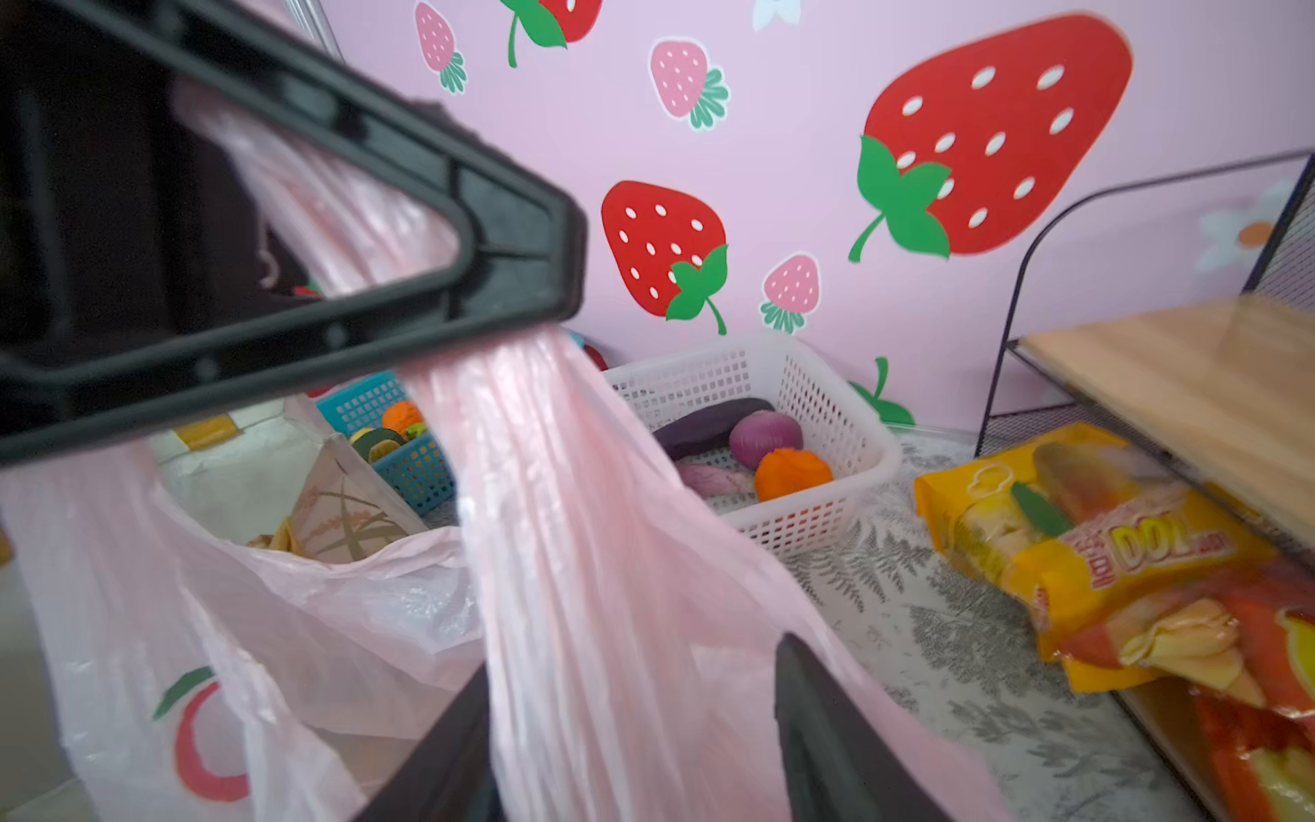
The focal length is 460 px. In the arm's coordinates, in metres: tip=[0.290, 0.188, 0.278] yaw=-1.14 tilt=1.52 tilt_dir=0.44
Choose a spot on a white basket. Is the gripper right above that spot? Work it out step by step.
White basket: pixel (819, 398)
Going straight down, the gripper lands at: (644, 663)
Error right in the image ~ 0.143 m
Error up in the image ~ 0.338 m
Image right, in the arm's axes = (cos(yaw), sin(yaw)) = (cos(-1.14), sin(-1.14)) = (0.418, -0.909)
Image up, in the arm's axes = (-sin(yaw), cos(yaw)) = (0.909, 0.418)
Move = error right * image right + error up * image up = 0.143 * (0.418, -0.909) + 0.338 * (0.909, 0.418) = (0.367, 0.011) m
New position = tip + move = (0.290, 0.188) + (0.367, 0.011) = (0.657, 0.199) m
Length of the move = sqrt(0.367**2 + 0.011**2) = 0.367 m
Lined up (within 0.02 m)? 0.367 >= 0.02, so no
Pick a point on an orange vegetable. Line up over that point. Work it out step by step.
Orange vegetable: pixel (793, 473)
Going straight down, the gripper lands at: (644, 663)
Error right in the image ~ 0.096 m
Error up in the image ~ 0.267 m
Image right, in the arm's axes = (cos(yaw), sin(yaw)) = (cos(-1.14), sin(-1.14)) = (0.418, -0.909)
Image up, in the arm's axes = (-sin(yaw), cos(yaw)) = (0.909, 0.418)
Move = error right * image right + error up * image up = 0.096 * (0.418, -0.909) + 0.267 * (0.909, 0.418) = (0.283, 0.024) m
New position = tip + move = (0.290, 0.188) + (0.283, 0.024) = (0.573, 0.212) m
Length of the move = sqrt(0.283**2 + 0.024**2) = 0.284 m
Lined up before moving (within 0.02 m)? 0.284 >= 0.02, so no
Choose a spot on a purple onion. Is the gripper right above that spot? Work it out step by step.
Purple onion: pixel (764, 437)
Going straight down, the gripper lands at: (644, 663)
Error right in the image ~ 0.084 m
Error up in the image ~ 0.324 m
Image right, in the arm's axes = (cos(yaw), sin(yaw)) = (cos(-1.14), sin(-1.14)) = (0.418, -0.909)
Image up, in the arm's axes = (-sin(yaw), cos(yaw)) = (0.909, 0.418)
Move = error right * image right + error up * image up = 0.084 * (0.418, -0.909) + 0.324 * (0.909, 0.418) = (0.330, 0.059) m
New position = tip + move = (0.290, 0.188) + (0.330, 0.059) = (0.620, 0.247) m
Length of the move = sqrt(0.330**2 + 0.059**2) = 0.335 m
Lined up (within 0.02 m)? 0.335 >= 0.02, so no
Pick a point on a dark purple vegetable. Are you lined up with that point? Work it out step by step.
Dark purple vegetable: pixel (711, 427)
Going straight down, the gripper lands at: (644, 663)
Error right in the image ~ 0.036 m
Error up in the image ~ 0.384 m
Image right, in the arm's axes = (cos(yaw), sin(yaw)) = (cos(-1.14), sin(-1.14)) = (0.418, -0.909)
Image up, in the arm's axes = (-sin(yaw), cos(yaw)) = (0.909, 0.418)
Move = error right * image right + error up * image up = 0.036 * (0.418, -0.909) + 0.384 * (0.909, 0.418) = (0.364, 0.128) m
New position = tip + move = (0.290, 0.188) + (0.364, 0.128) = (0.654, 0.316) m
Length of the move = sqrt(0.364**2 + 0.128**2) = 0.386 m
Lined up (within 0.02 m)? 0.386 >= 0.02, so no
